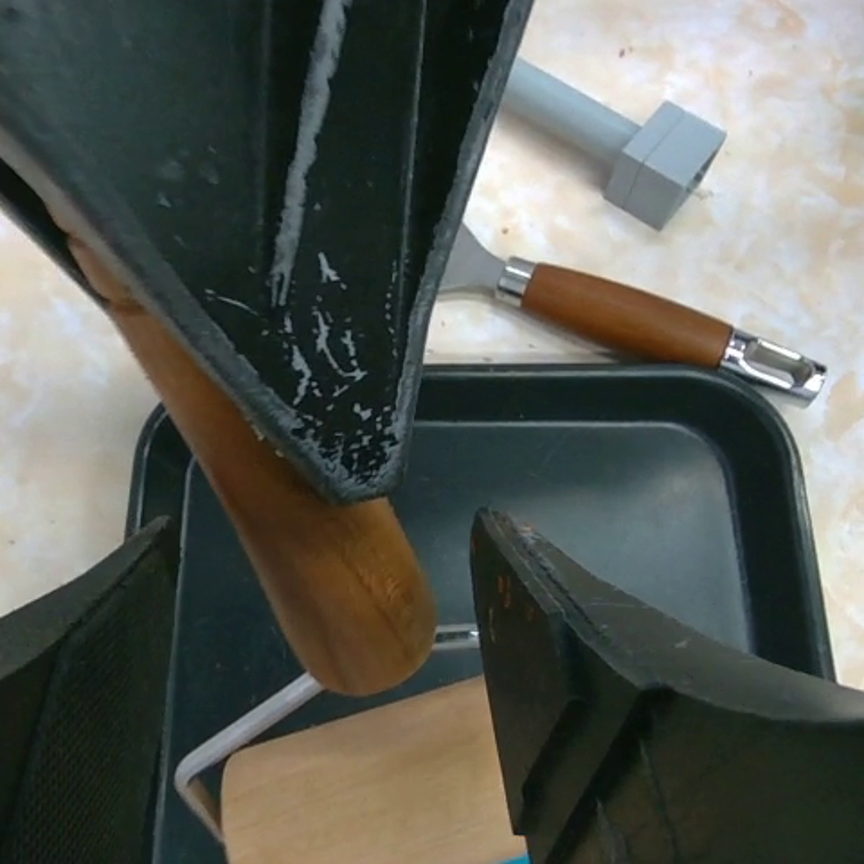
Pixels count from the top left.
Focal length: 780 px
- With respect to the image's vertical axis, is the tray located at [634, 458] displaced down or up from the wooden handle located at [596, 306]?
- down
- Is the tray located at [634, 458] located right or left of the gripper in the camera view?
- right
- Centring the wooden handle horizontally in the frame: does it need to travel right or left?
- left
